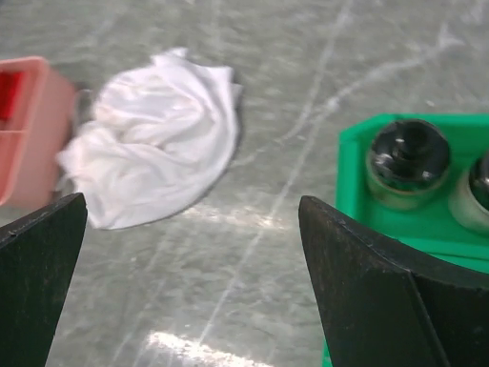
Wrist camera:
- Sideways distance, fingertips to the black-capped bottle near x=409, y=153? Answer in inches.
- Estimate: 6.3 inches to the right.
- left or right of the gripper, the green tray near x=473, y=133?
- Looks like right.
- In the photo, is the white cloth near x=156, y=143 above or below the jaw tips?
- In the photo, the white cloth near x=156, y=143 is above the jaw tips.
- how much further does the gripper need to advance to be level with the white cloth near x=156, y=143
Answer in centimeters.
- 25.9 centimeters in the pointing direction.
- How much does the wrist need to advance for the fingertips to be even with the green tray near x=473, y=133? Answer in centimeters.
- Approx. 14.5 centimeters.
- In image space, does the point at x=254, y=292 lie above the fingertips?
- No.
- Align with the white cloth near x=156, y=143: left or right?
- For the white cloth near x=156, y=143, it's left.
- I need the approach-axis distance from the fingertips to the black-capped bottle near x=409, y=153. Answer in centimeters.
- About 10.1 centimeters along the axis.
